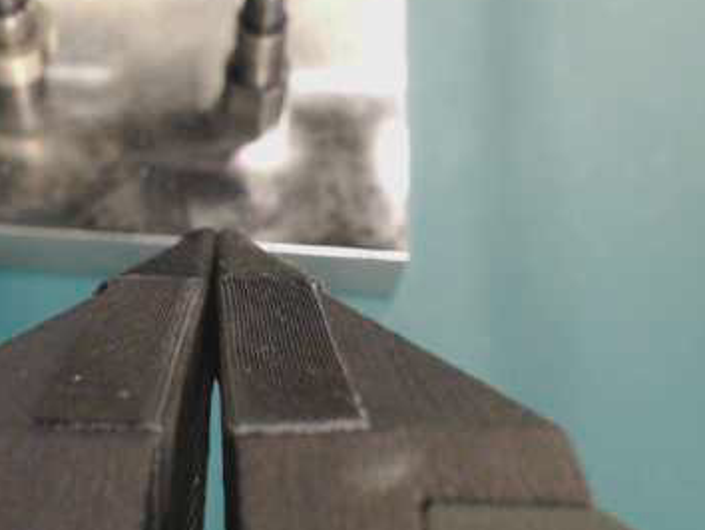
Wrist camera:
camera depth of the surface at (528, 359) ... 325 mm.
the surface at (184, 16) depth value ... 334 mm.
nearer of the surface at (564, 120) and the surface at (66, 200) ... The surface at (66, 200).
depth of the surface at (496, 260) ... 336 mm.
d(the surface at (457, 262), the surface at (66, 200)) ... 103 mm.
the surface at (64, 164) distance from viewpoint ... 309 mm.
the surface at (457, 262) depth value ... 335 mm.
